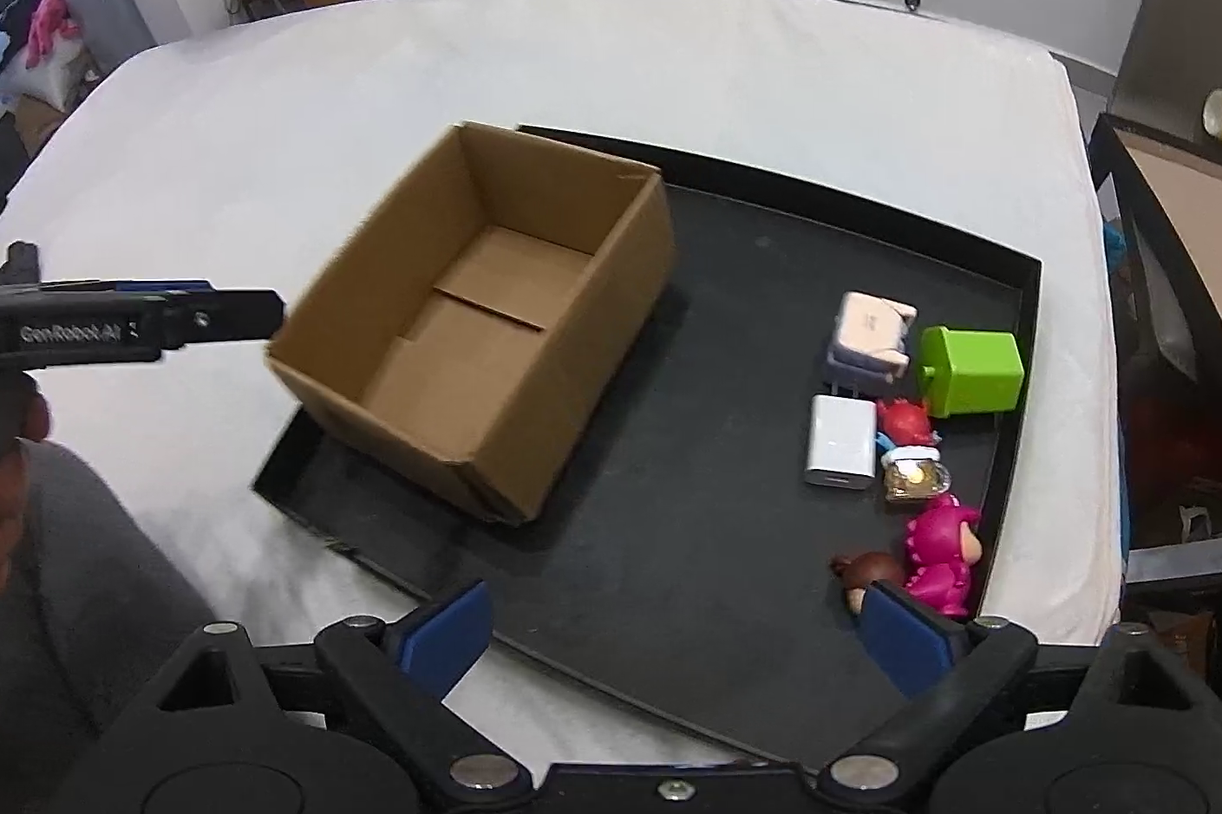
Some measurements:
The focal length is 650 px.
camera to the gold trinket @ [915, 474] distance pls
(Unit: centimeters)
~33.3 centimeters.
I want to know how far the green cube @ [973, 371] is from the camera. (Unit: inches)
~12.9 inches.
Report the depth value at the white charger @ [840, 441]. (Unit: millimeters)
~347 millimeters.
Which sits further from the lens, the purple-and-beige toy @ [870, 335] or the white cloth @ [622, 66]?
The white cloth.
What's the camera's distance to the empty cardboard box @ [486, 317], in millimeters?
~412 millimeters.
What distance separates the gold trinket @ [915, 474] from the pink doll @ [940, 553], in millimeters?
~47 millimeters.
